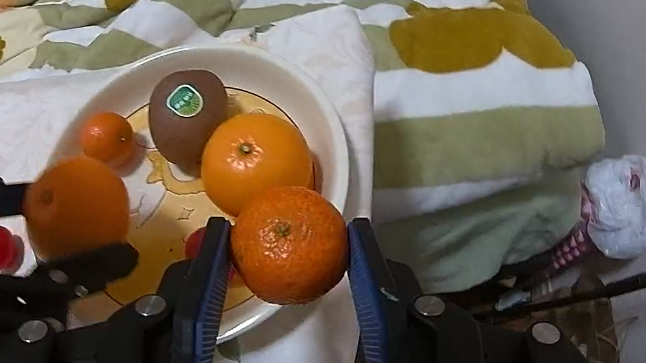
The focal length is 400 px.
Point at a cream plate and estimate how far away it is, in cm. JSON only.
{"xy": [172, 204], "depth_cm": 23.7}
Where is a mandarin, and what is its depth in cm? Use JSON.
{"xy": [258, 152], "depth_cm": 19.2}
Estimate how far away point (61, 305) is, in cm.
12.0
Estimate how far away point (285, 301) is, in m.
0.110
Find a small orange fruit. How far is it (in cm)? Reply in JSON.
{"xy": [290, 248], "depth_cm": 10.5}
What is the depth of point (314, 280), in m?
0.104
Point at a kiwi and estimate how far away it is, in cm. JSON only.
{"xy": [189, 102], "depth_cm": 22.7}
